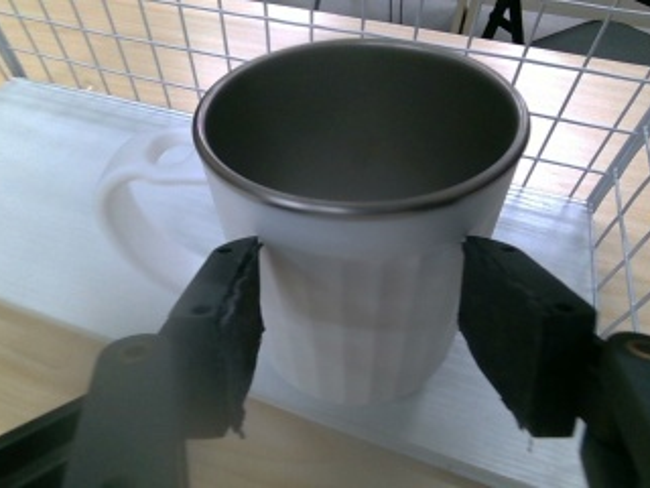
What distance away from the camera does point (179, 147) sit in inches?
10.44

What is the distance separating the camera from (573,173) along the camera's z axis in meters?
0.269

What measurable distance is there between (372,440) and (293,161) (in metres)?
0.114

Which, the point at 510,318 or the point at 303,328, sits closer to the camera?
the point at 510,318

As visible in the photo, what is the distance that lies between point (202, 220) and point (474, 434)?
0.161 metres

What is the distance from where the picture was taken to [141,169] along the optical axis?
0.252 meters

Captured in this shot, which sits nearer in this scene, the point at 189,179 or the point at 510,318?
the point at 510,318

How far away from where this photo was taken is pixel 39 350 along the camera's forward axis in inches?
7.90

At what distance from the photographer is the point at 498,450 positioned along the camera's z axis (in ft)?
0.525

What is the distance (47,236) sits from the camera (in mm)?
226

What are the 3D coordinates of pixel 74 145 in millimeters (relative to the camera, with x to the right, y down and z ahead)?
(-157, -62, 273)

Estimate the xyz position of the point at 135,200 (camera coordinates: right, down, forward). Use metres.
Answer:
(-0.105, -0.024, 0.241)

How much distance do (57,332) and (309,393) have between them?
128 mm

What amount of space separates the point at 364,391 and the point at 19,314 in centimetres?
17.5

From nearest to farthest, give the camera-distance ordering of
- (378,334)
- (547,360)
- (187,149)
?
(547,360), (378,334), (187,149)

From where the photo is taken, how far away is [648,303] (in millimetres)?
215

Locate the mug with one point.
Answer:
[360,204]

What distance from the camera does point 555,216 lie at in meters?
0.233
